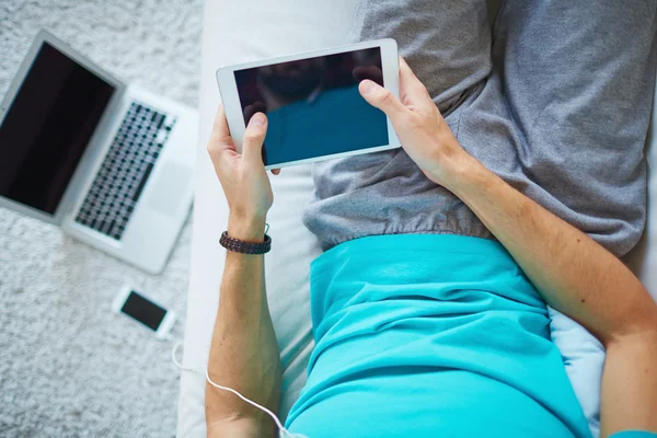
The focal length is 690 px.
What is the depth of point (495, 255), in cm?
90.8
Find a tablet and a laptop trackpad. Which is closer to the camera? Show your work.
Tablet: at (313, 103), depth ≈ 88.1 cm
Laptop trackpad: at (169, 187), depth ≈ 130.2 cm
Depths: 88.1 < 130.2
Answer: tablet
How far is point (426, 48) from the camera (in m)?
0.942
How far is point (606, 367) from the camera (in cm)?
84.5
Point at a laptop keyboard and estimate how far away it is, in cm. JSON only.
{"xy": [125, 170], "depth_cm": 130.8}
